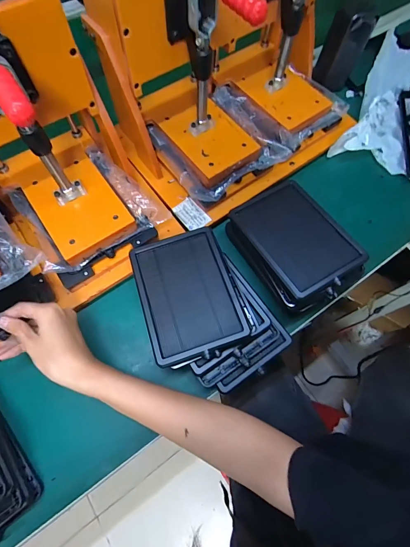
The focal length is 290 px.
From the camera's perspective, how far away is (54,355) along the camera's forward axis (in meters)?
0.313

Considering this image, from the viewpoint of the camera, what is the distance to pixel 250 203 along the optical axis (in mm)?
424

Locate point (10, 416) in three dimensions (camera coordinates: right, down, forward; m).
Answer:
(-0.240, 0.176, 0.357)

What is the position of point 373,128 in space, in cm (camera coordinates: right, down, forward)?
(30.2, -25.9, 51.9)

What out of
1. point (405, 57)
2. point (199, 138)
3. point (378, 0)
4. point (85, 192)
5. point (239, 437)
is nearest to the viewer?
point (239, 437)

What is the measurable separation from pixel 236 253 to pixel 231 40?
302 millimetres

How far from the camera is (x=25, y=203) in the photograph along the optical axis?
0.404 metres

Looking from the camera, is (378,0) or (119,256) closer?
(119,256)

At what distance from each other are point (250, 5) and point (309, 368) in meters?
1.069

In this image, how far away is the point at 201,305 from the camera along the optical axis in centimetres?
36.4

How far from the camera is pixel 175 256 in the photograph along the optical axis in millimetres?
394

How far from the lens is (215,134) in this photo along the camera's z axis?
1.484ft

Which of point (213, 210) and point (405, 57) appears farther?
point (405, 57)

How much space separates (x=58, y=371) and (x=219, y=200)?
12.21 inches

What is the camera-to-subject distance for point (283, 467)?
0.910ft

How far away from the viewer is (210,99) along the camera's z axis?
0.483 meters

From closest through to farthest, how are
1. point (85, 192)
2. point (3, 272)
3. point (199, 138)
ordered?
point (3, 272)
point (85, 192)
point (199, 138)

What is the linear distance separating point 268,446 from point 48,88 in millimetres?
437

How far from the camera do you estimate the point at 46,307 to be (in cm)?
33.4

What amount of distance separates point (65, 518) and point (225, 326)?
3.388 ft

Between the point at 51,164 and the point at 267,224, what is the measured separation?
28.6cm

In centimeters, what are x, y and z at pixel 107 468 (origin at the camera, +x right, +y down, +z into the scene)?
(-11.6, 23.1, 34.5)

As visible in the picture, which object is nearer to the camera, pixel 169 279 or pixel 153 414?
pixel 153 414
